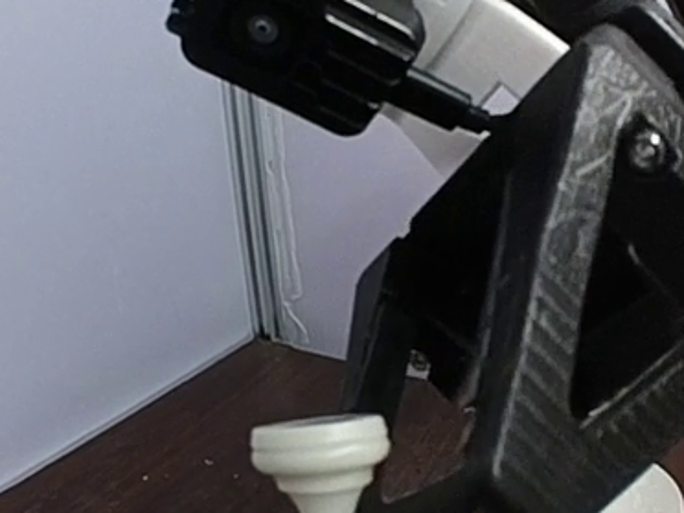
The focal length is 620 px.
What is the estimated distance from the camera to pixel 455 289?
0.492 feet

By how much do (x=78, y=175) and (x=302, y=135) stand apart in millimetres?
269

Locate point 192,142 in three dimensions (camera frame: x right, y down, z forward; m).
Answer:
(-0.172, -0.132, 0.692)

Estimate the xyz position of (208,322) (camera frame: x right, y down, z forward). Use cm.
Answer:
(-16.2, 8.0, 73.9)

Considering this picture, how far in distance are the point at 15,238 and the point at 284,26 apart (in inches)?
19.08

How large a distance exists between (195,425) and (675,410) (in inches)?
22.06

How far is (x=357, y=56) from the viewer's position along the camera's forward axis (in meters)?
0.127

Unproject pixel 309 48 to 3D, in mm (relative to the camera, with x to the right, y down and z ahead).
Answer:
(-7, -45, 128)

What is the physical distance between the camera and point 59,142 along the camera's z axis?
545 mm

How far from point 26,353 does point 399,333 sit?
20.05 inches

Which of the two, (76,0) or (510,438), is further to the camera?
(76,0)

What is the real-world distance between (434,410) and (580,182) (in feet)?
1.713

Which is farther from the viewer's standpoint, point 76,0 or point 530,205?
point 76,0

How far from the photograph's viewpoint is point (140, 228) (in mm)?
642

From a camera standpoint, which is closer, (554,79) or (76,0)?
(554,79)

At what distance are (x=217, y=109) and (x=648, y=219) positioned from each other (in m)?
0.684

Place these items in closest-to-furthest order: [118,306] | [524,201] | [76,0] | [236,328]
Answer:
[524,201] < [76,0] < [118,306] < [236,328]

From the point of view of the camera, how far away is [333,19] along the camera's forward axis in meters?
0.122

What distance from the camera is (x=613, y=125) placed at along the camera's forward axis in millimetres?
85

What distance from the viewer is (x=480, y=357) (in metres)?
0.076

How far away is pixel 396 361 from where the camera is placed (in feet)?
0.434

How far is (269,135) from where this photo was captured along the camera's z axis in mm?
742

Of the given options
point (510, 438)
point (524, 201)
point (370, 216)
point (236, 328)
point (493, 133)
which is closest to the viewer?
point (510, 438)
